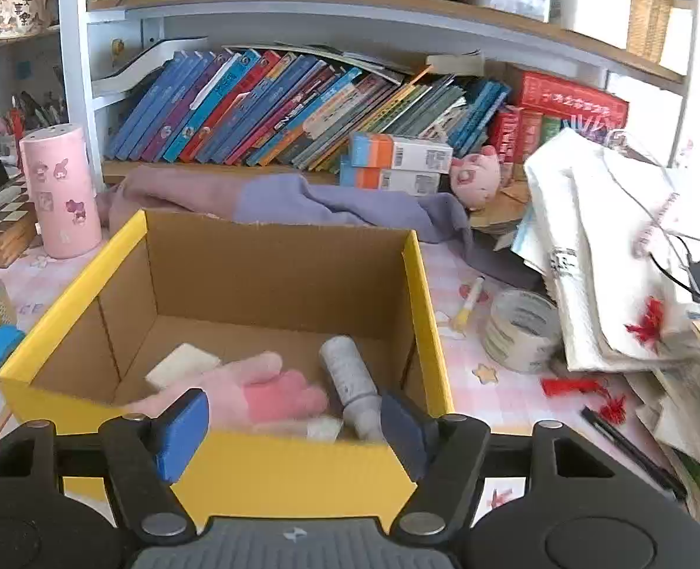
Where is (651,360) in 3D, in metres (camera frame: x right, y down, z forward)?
(0.300, 0.071, 0.354)

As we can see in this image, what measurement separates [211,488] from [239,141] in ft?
1.863

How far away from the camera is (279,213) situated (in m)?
0.547

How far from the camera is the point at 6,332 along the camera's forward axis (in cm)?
32.2

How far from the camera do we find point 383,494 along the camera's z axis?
0.203 metres

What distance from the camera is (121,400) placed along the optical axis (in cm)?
31.5

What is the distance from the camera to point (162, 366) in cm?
31.4

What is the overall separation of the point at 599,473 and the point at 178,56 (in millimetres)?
718

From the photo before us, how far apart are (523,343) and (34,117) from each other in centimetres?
96.2

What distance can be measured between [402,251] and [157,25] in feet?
2.387

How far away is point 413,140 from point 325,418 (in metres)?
0.441

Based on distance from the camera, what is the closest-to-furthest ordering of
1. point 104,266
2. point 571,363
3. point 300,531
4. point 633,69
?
point 300,531 → point 104,266 → point 571,363 → point 633,69

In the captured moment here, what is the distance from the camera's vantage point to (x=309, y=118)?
2.076 feet

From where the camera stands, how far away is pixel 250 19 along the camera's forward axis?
2.243 feet

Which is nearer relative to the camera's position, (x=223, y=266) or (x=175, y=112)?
(x=223, y=266)

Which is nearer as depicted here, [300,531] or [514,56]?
[300,531]

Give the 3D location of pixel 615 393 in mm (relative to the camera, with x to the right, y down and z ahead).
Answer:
(270, 106, 374)

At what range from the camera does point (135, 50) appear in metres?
0.688

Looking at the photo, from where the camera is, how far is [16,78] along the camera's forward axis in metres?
0.745

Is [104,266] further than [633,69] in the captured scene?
No

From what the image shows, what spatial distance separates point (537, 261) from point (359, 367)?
22.8 centimetres

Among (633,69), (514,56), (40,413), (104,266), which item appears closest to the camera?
(40,413)

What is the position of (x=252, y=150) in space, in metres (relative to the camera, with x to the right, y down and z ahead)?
(-0.151, -0.213, 0.662)
